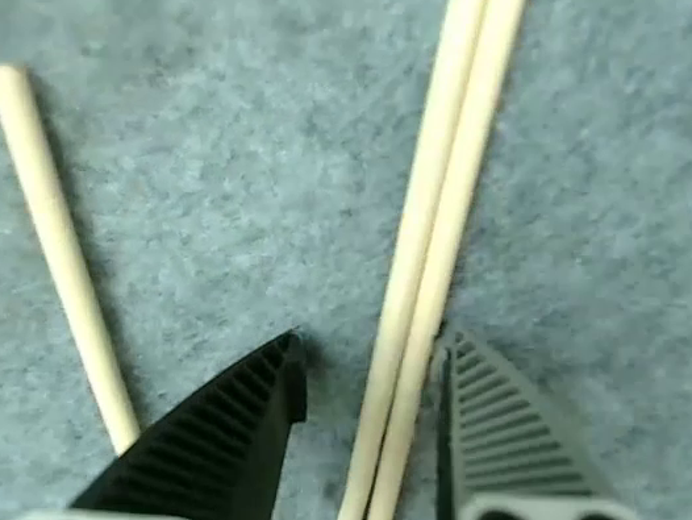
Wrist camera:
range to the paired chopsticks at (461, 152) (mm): 108
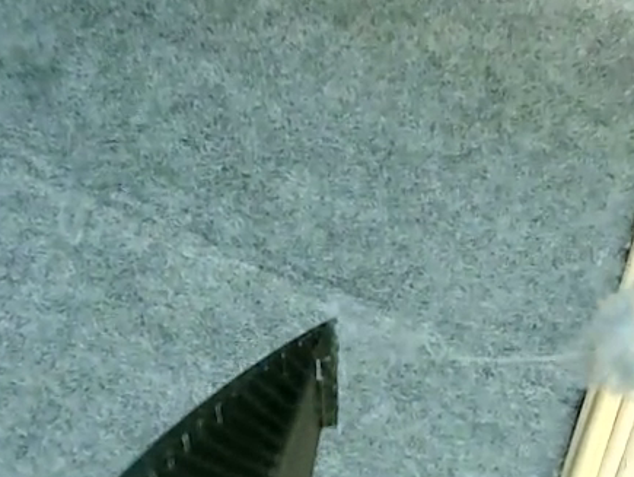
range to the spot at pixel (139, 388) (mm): 230
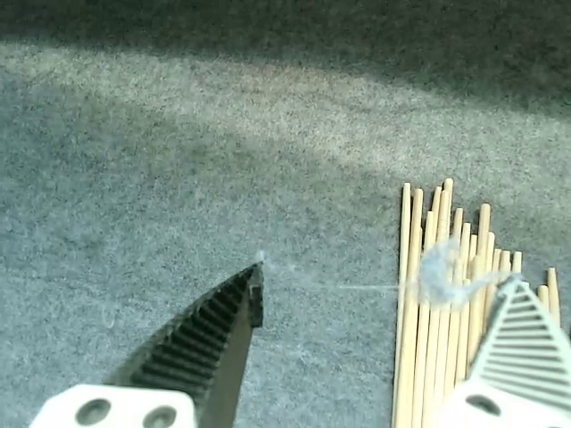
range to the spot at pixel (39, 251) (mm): 272
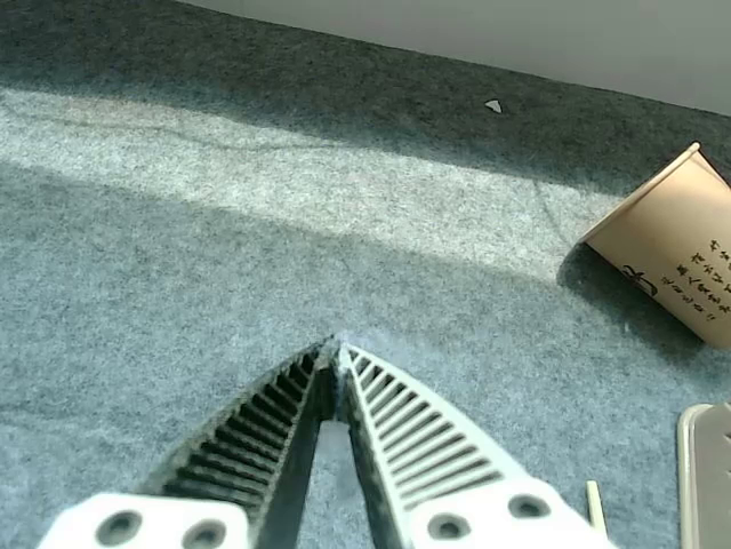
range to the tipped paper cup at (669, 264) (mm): 246
